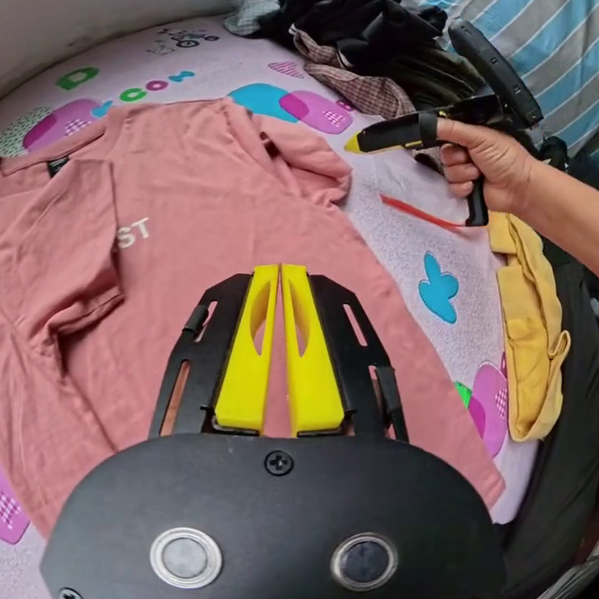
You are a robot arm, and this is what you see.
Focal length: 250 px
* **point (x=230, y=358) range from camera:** 7.8 cm
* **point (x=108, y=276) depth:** 17.3 cm
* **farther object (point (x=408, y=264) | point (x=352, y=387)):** point (x=408, y=264)
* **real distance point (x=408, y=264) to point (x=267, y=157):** 22.2 cm
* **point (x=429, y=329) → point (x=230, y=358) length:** 27.9 cm
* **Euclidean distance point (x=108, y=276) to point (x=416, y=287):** 33.4 cm
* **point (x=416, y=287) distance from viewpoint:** 30.3 cm
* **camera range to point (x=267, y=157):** 26.8 cm
